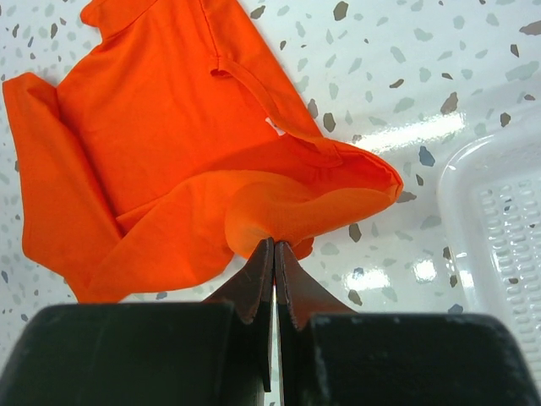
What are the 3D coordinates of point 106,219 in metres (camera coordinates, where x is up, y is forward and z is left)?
(-0.015, 0.432, 0.223)

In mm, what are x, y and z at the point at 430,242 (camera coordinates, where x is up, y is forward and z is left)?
(-34, 331, -153)

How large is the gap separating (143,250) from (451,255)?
0.344 meters

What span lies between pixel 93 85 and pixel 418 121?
1.330 ft

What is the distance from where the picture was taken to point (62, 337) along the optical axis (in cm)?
3.2

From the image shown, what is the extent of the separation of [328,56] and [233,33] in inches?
4.35

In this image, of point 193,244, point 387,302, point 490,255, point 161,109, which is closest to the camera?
point 490,255

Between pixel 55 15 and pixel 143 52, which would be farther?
pixel 55 15

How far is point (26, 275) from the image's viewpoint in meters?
0.511

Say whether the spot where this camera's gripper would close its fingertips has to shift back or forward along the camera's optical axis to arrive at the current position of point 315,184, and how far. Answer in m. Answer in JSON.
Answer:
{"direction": "forward", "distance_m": 0.204}

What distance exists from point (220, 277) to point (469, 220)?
27.7cm

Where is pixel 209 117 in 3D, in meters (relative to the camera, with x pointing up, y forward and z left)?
(0.107, 0.390, 0.080)

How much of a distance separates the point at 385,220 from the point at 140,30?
36.8 cm

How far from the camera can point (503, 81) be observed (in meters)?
0.300

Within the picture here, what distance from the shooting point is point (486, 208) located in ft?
1.020

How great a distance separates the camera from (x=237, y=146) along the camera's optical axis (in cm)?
38.2

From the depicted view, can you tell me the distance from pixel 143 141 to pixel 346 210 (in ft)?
1.046

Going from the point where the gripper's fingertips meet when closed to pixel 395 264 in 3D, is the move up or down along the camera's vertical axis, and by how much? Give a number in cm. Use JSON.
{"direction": "down", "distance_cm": 4.0}

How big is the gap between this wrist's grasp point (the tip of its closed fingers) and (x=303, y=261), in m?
0.229

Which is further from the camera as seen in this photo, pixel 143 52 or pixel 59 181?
pixel 59 181

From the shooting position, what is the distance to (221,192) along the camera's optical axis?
36.1cm

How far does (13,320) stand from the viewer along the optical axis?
1.734 feet

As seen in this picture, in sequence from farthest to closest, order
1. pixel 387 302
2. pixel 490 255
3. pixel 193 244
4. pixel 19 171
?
pixel 19 171
pixel 193 244
pixel 387 302
pixel 490 255

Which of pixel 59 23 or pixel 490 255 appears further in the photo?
pixel 59 23

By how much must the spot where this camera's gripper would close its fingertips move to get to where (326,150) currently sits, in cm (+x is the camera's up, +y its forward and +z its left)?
(7.6, 18.3, -5.1)

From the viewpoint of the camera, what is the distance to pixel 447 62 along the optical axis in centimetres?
31.2

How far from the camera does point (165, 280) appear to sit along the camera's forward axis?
0.405 meters
